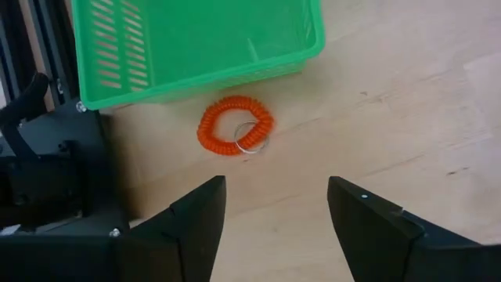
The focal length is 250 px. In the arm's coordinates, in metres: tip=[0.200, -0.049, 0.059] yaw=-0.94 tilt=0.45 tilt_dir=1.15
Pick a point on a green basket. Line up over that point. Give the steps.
Green basket: at (196, 47)
Spot straight below the gripper: (291, 173)
Offset right in the image ≈ -0.075 m
Offset up in the image ≈ 0.101 m
Image right, in the arm's axes = (cos(yaw), sin(yaw)) = (cos(-0.94), sin(-0.94)) = (0.590, -0.808)
Image up, in the arm's axes = (-sin(yaw), cos(yaw)) = (0.808, 0.590)
Move = offset right · image right + offset up · image up = -0.075 · (0.590, -0.808) + 0.101 · (0.808, 0.590) = (0.037, 0.120) m
Goal = tip + move = (0.200, -0.049) + (0.037, 0.120) = (0.237, 0.071) m
Length of the move = √(0.037² + 0.120²) = 0.126 m
Lined up before moving (within 0.02 m)? 0.126 ≥ 0.02, so no
